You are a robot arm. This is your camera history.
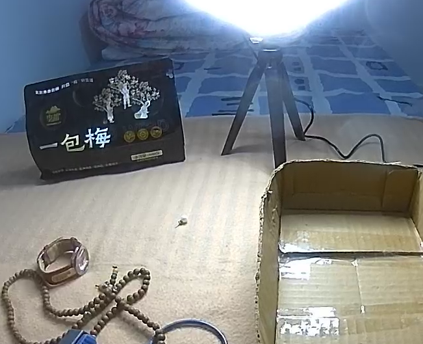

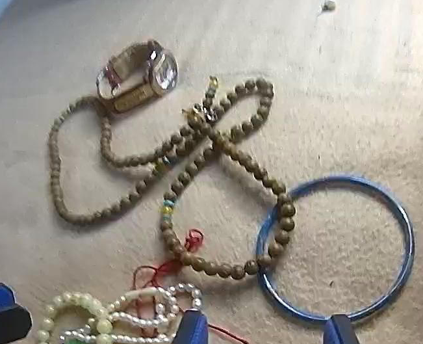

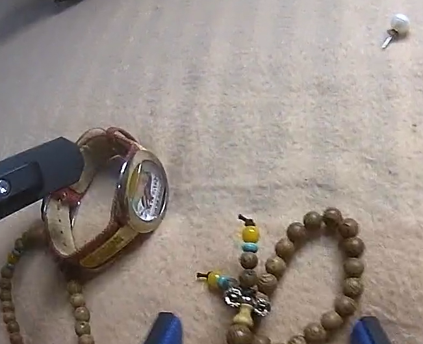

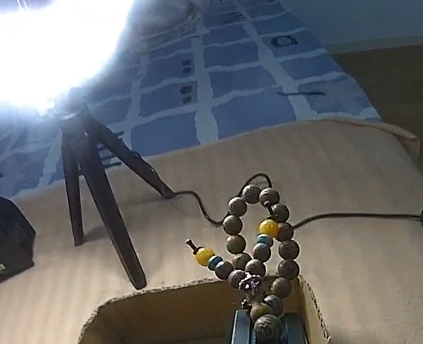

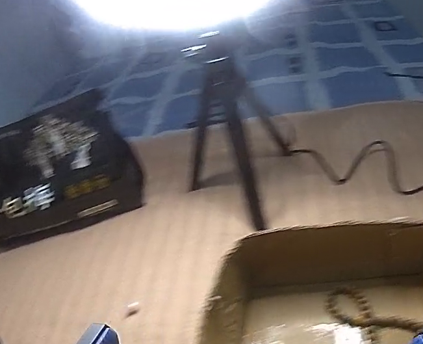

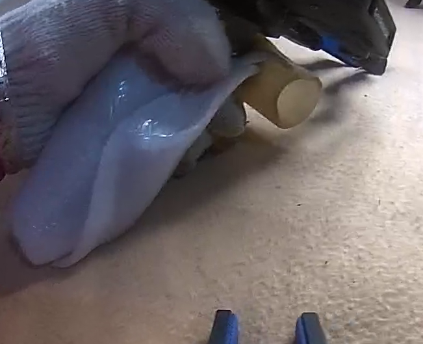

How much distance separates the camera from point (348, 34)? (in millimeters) The camera is 165 mm from point (348, 34).
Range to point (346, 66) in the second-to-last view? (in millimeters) Maybe 708 mm.
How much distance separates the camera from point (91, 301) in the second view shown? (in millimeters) I'd say 195 mm.
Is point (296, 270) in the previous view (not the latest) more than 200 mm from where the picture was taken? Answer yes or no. Yes
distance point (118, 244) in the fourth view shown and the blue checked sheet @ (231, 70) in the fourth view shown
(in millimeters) The distance is about 541 mm.
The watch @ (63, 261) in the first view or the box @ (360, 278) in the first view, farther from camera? The farther one is the watch.
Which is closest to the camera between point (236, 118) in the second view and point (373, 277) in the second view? Point (373, 277) in the second view is nearer the lens.
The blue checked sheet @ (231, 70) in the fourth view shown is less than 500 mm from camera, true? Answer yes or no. No
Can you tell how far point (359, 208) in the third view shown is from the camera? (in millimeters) 129 mm, roughly.
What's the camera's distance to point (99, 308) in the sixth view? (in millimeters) 140 mm.
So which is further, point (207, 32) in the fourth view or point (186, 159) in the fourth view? The more distant is point (207, 32) in the fourth view.
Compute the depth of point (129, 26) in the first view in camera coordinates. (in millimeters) Point (129, 26) in the first view sits about 1254 mm away.
